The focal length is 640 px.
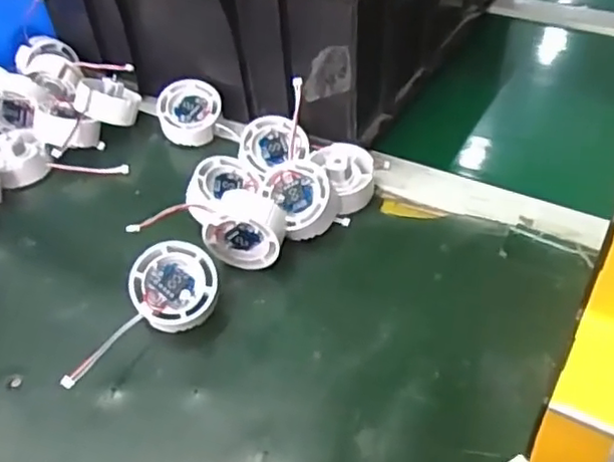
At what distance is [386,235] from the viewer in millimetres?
467

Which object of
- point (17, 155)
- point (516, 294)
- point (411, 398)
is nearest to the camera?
point (411, 398)

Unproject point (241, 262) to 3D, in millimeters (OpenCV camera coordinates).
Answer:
(-47, 23, 454)

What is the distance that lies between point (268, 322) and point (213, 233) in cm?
7.3

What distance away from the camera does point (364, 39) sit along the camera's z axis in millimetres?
467

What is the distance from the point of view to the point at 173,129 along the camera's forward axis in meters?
0.547

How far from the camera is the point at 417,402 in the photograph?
14.31 inches

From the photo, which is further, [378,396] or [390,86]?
[390,86]

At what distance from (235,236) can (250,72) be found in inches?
6.60

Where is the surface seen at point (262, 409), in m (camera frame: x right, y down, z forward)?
(-0.026, 0.104, 0.373)

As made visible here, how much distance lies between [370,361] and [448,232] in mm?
127

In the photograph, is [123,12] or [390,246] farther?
[123,12]

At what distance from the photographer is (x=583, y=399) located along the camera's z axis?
279 mm

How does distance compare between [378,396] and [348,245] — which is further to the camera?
[348,245]

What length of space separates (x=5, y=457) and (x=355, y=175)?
0.300 meters

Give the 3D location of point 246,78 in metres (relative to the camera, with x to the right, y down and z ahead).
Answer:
(-0.051, -0.127, 0.531)

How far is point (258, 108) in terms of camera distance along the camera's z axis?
55.4 cm

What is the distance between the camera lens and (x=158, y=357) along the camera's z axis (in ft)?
1.319

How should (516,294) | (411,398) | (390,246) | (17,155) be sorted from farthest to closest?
(17,155)
(390,246)
(516,294)
(411,398)

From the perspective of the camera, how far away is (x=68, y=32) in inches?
24.93

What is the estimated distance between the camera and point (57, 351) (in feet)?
1.370

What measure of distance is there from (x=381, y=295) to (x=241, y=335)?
9.6 centimetres

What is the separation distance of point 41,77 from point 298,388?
0.392 m
